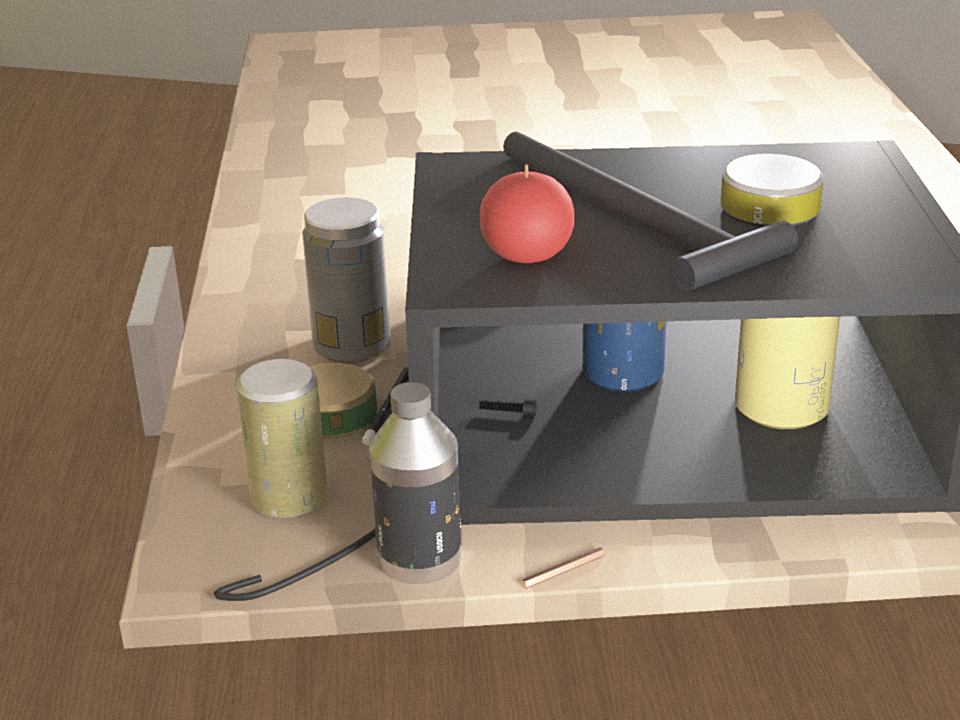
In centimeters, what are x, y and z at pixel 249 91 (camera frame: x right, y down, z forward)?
(-34.1, -39.7, 214.4)

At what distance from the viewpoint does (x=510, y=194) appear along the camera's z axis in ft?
3.713

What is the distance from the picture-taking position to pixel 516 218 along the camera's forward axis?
1126 mm

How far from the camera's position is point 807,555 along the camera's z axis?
1.162 m

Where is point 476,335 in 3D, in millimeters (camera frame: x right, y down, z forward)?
(-4, -25, 1455)

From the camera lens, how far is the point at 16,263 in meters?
3.750

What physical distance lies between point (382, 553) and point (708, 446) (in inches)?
12.40

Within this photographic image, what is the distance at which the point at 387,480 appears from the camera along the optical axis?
1.099 meters

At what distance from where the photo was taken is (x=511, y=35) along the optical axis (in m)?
2.346

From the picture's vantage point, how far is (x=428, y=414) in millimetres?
1098

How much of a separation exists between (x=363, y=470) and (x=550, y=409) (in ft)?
0.599

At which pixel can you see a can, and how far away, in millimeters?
(282, 438), 1176 millimeters

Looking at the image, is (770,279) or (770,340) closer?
(770,279)

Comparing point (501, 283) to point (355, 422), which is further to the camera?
point (355, 422)

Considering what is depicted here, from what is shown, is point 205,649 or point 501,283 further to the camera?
point 205,649

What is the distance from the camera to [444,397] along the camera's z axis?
1353 mm

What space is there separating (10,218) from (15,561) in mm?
1595

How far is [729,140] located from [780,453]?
2.535 ft
